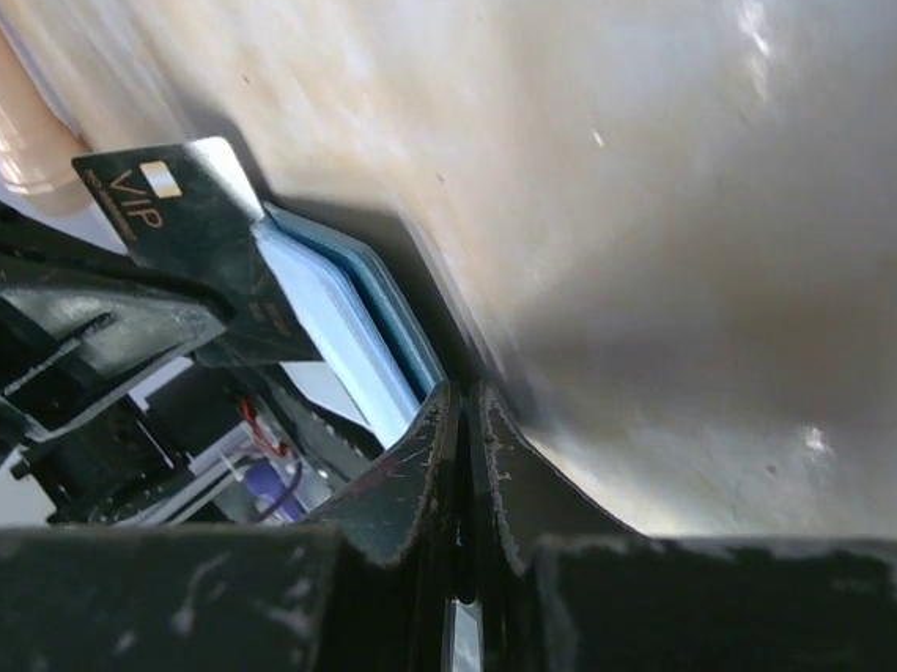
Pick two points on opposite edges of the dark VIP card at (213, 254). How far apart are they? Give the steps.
Actual size: about 8.3 cm
Endpoints: (146, 147), (280, 361)
Size in pixels = sqrt((280 - 146)^2 + (361 - 147)^2) = 252 px
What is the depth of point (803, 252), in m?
0.071
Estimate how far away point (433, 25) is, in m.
0.093
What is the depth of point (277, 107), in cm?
15.2
